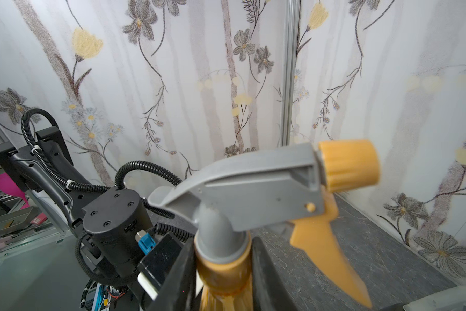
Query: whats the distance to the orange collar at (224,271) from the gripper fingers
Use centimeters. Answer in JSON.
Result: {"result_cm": 1.5}
